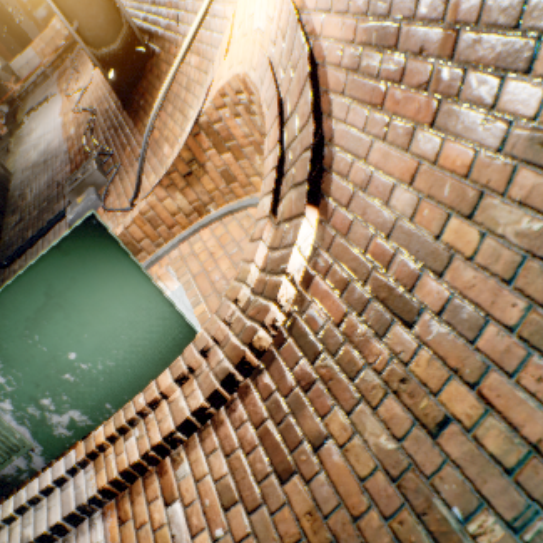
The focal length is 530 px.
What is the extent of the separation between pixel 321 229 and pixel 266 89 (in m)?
0.87

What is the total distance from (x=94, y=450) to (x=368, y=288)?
1593mm

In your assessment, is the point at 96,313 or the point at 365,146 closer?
the point at 365,146

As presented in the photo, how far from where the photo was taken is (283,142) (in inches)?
105

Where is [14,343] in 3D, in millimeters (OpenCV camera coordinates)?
(-1464, 408, 2830)

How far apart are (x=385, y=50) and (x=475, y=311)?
1.04 meters

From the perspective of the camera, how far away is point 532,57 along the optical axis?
4.98 ft

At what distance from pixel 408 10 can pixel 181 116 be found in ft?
10.2

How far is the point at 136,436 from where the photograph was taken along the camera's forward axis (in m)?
2.51

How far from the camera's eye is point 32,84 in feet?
55.7

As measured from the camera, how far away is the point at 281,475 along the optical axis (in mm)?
1961

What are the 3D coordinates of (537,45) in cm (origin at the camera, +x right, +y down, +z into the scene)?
(62, -52, 150)

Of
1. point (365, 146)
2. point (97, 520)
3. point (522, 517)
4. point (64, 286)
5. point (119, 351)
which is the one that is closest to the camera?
point (522, 517)

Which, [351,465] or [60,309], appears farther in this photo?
[60,309]

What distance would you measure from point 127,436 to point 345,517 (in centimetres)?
130

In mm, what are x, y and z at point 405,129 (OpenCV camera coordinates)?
(429, -456, 1992)

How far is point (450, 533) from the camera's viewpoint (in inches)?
55.7

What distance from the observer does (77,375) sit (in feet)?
9.77

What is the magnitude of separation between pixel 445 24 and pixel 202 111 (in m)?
2.22

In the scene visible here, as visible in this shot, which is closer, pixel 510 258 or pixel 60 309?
pixel 510 258

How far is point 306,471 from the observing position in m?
1.89

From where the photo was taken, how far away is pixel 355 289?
6.84 feet

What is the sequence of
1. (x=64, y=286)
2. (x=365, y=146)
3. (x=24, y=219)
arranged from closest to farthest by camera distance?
(x=365, y=146)
(x=64, y=286)
(x=24, y=219)
